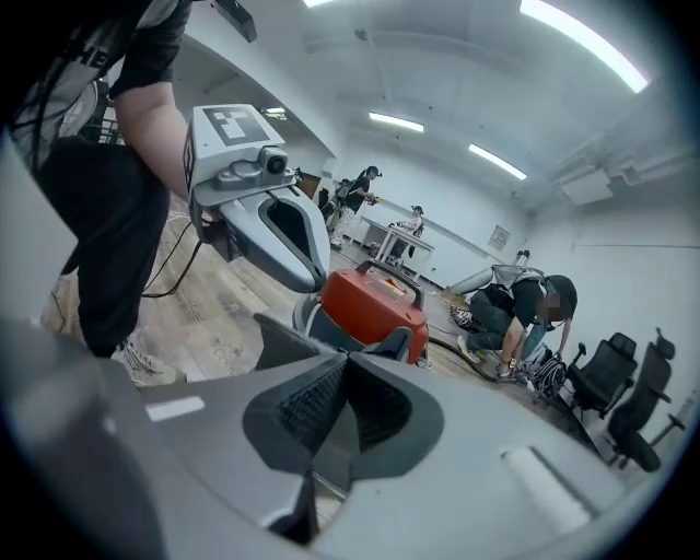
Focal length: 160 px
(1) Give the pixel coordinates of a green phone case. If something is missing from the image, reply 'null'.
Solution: null
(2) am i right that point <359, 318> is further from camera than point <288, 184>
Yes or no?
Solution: Yes
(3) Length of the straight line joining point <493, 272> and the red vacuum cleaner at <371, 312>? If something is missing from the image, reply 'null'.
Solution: I'd say 1.457 m.
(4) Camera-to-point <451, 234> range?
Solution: Roughly 3.980 m.
